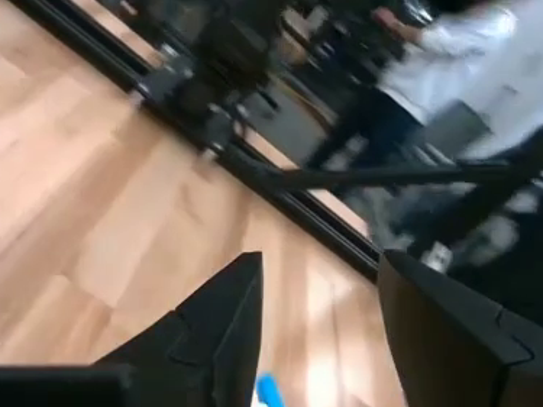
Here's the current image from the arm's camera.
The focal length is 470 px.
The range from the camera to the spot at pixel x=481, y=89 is 402.1 cm.
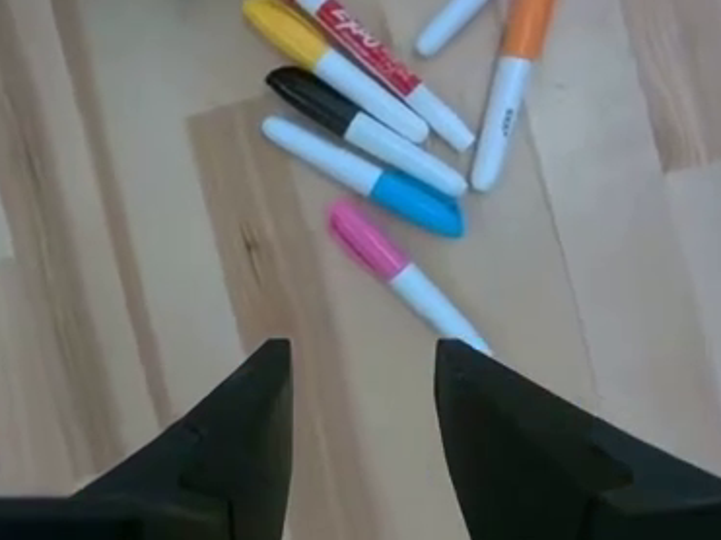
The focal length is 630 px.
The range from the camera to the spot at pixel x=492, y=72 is 25.2 cm.
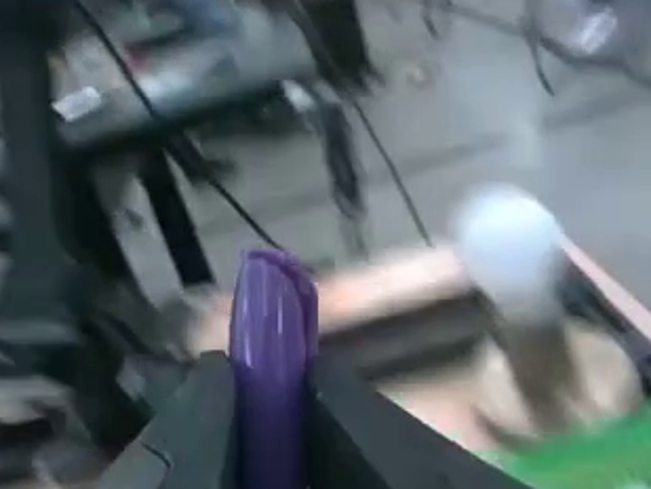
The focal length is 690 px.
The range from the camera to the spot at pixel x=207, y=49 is 108.8 cm.
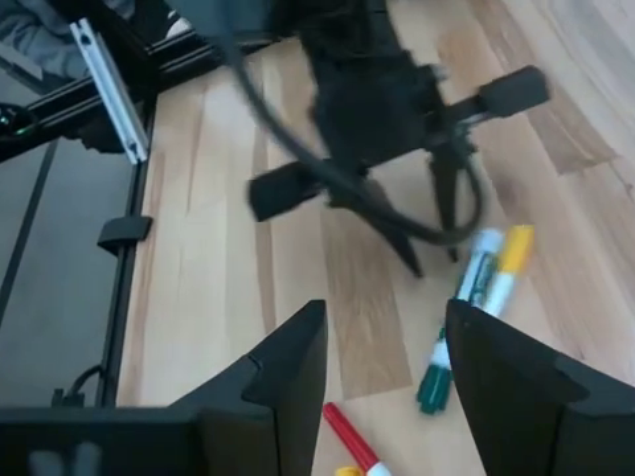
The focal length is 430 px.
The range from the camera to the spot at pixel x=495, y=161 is 31.3 cm.
